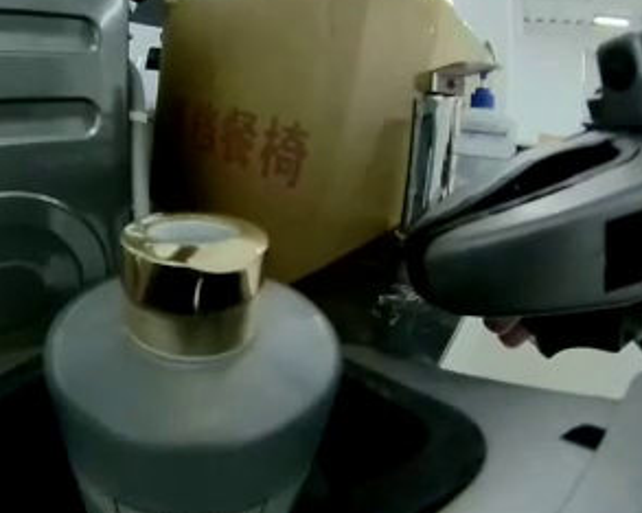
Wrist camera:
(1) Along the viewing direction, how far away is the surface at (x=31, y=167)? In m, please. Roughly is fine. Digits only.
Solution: 0.23
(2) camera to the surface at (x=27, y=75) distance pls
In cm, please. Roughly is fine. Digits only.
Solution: 19
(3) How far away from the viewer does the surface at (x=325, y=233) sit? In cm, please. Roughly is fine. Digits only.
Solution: 46
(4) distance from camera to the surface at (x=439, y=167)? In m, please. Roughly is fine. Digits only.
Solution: 0.34
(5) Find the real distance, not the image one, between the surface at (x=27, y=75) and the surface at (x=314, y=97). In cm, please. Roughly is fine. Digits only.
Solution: 34
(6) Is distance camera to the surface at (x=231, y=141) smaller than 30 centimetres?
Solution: no
